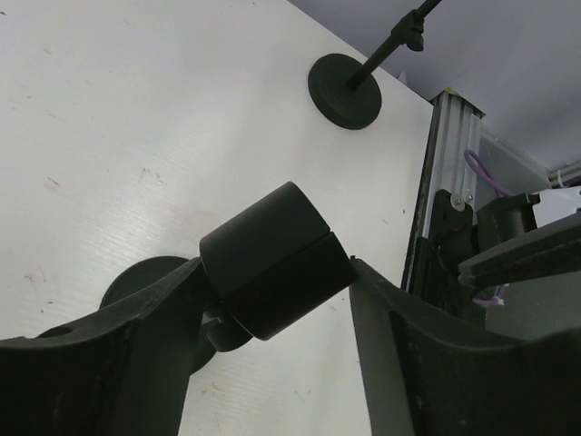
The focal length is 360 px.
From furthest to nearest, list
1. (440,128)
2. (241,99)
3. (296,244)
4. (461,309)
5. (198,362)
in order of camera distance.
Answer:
(440,128) → (461,309) → (241,99) → (198,362) → (296,244)

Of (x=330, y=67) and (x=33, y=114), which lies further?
(x=330, y=67)

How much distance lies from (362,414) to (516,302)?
31.1 cm

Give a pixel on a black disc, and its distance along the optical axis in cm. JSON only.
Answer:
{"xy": [343, 89], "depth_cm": 48.4}

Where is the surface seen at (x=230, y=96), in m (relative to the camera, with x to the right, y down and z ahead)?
(-0.074, -0.149, 0.421)

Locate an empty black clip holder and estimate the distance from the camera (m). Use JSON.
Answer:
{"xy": [272, 259], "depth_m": 0.106}

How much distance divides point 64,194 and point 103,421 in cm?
30.2

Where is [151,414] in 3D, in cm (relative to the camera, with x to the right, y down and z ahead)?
(-3.6, 4.9, 9.1)

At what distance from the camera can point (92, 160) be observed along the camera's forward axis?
0.332 meters

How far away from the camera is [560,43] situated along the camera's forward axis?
49.5cm

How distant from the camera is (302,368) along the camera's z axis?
14.25 inches

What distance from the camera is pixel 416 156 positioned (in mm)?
535

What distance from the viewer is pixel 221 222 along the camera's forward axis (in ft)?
1.214

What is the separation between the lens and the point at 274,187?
1.347ft

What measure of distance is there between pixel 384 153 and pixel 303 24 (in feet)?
0.721

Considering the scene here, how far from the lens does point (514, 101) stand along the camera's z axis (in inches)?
23.34

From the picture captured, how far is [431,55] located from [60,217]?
56.5cm

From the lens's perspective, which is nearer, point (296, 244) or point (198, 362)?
point (296, 244)

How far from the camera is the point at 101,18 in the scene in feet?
1.240
